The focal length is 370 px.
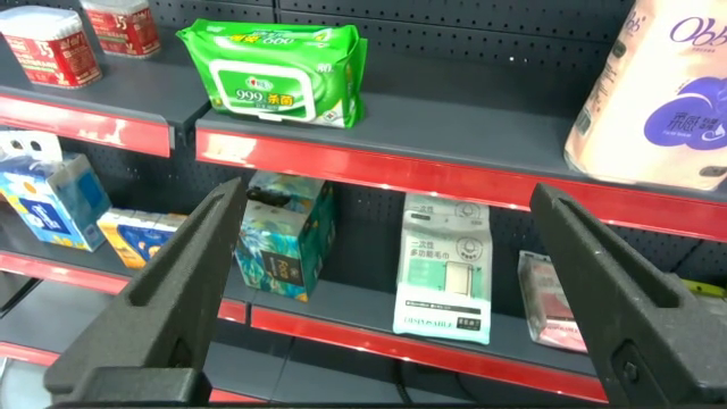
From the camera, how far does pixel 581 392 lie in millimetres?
643

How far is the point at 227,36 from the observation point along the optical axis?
0.393 m

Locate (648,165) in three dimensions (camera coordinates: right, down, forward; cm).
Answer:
(28.2, -4.3, 37.0)

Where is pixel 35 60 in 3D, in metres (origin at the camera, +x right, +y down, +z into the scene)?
(-0.398, -0.179, 0.451)

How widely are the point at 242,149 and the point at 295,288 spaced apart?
314 millimetres

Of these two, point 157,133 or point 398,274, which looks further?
point 398,274

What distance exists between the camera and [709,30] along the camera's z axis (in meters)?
0.291

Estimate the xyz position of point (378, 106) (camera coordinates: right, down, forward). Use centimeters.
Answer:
(1.9, -13.3, 48.4)

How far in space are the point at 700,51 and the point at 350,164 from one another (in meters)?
0.316

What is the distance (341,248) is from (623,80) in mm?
562

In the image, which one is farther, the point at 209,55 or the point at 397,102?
the point at 397,102

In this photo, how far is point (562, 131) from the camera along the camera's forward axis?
18.36 inches

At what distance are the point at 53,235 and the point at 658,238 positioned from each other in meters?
1.185

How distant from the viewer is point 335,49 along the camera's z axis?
37.1 centimetres

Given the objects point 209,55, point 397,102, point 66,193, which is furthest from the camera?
point 66,193

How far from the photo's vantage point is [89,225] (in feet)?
2.311

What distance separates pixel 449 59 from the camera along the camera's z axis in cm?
59.9

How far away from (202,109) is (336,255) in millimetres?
411

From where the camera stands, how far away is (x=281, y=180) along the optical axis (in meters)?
0.658

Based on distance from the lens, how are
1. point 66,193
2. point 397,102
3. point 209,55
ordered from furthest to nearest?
point 66,193
point 397,102
point 209,55

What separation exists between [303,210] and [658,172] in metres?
0.462

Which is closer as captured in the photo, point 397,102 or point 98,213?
point 397,102

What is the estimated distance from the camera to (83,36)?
461 mm
